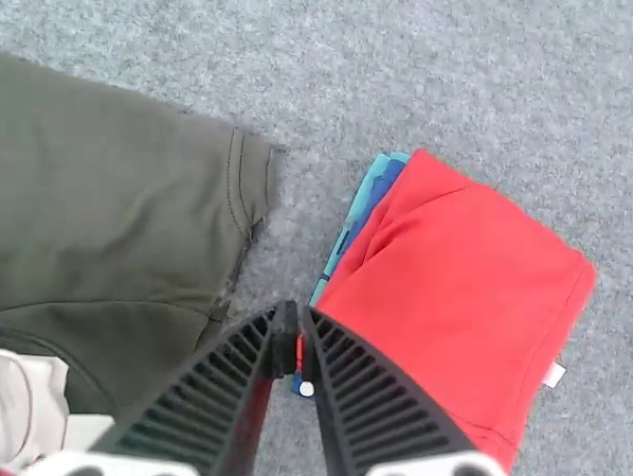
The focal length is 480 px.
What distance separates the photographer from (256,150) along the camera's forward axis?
333 mm

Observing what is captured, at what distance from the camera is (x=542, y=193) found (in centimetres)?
40.5

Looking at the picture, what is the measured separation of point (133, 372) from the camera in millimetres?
292

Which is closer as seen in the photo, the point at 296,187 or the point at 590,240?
the point at 296,187

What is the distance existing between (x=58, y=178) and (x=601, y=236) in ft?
1.409

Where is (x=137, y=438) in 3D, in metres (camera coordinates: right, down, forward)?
(-0.030, 0.034, 0.082)

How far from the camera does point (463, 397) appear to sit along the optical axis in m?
0.282

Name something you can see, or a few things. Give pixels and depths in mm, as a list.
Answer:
- red shirt (456, 281): 294 mm

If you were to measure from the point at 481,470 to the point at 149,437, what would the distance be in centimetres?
5.5

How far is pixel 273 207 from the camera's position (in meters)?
0.332

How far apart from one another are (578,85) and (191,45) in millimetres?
342

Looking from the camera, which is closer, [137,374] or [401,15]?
[137,374]

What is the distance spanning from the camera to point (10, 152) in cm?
28.9

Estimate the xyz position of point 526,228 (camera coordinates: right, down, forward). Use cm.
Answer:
(13.5, -0.6, 30.4)

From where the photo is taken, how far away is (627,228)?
42.9 centimetres

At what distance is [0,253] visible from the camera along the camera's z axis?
0.280m

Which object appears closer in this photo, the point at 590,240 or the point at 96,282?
the point at 96,282

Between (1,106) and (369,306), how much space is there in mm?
250
